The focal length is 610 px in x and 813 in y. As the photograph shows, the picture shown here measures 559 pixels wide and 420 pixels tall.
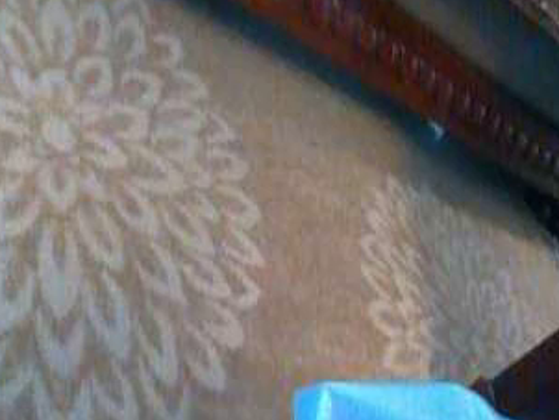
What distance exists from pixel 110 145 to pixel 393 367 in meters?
0.373

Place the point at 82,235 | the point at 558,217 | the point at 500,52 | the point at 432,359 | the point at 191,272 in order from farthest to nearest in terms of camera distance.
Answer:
1. the point at 558,217
2. the point at 500,52
3. the point at 432,359
4. the point at 191,272
5. the point at 82,235

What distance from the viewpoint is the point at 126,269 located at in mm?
529

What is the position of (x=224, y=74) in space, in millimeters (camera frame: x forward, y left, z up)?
(765, 67, 123)

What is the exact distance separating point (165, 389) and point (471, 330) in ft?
1.750

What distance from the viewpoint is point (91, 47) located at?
2.083 ft

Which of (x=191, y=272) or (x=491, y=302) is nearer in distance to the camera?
(x=191, y=272)

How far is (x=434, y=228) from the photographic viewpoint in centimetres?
94.0

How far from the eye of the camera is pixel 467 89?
0.893 m

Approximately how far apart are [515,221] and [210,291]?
0.808m

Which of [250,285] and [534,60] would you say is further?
[534,60]

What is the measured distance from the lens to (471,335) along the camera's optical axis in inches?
34.07

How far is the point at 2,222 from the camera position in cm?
47.6

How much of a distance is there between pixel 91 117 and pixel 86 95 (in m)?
0.021

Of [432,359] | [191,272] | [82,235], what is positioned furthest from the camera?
[432,359]

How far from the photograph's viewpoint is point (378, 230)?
831mm

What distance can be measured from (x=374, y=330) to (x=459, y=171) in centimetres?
47.7

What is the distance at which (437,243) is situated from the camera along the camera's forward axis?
927 millimetres

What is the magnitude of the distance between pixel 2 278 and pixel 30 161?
3.82 inches

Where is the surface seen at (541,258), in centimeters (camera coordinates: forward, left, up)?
(119.0, -52.0, -7.3)

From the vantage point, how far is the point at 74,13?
64.4 centimetres

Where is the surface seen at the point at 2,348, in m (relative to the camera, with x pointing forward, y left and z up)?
(0.425, 0.198, -0.075)

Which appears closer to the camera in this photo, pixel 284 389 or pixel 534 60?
pixel 284 389
